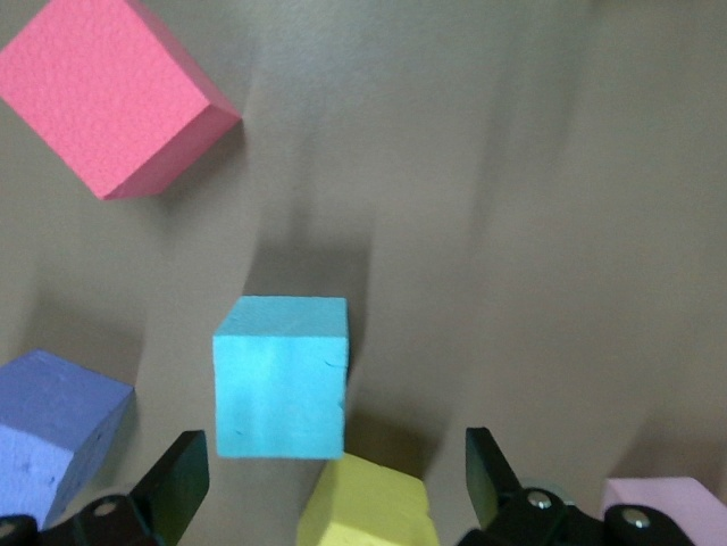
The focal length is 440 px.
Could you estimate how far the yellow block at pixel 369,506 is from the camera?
23.6 centimetres
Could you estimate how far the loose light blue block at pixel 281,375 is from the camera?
19.5 centimetres
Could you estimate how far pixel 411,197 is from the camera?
23.6 centimetres
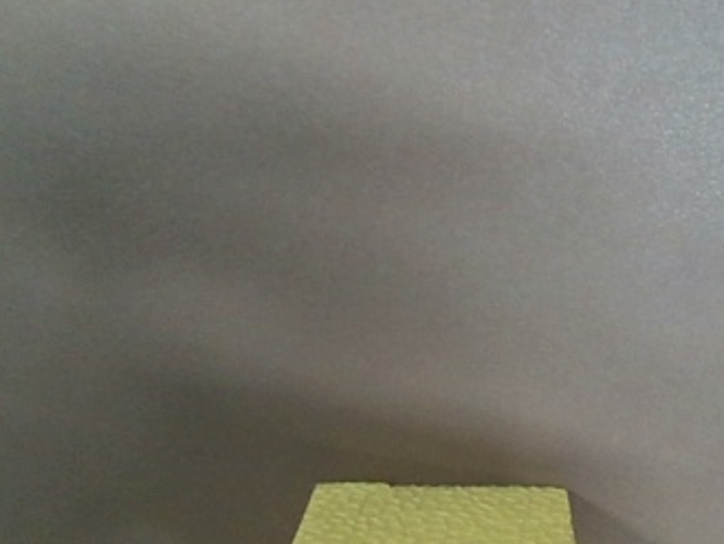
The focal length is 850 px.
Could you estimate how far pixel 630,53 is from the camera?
17.9 centimetres
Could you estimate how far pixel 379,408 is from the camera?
20.1 centimetres
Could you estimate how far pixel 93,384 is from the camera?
21.0 centimetres
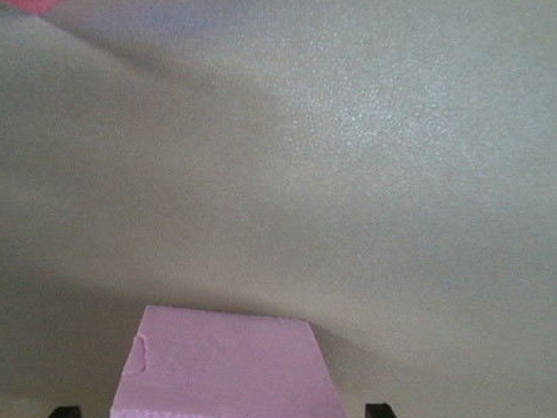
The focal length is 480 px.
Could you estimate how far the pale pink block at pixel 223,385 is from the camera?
12.6 centimetres
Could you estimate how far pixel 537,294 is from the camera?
18.9 centimetres
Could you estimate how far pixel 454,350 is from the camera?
19.0 centimetres
